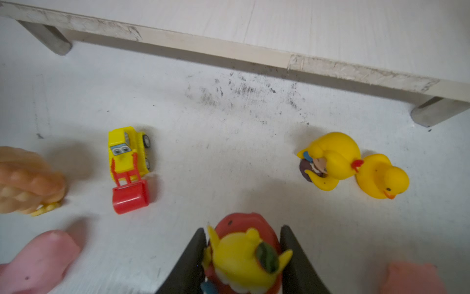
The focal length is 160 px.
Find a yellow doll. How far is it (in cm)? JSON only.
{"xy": [332, 161], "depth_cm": 12.2}
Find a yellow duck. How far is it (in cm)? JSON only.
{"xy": [382, 180], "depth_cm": 14.1}
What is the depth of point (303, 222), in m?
0.149
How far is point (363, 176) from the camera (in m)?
0.155
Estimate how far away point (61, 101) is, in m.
0.195
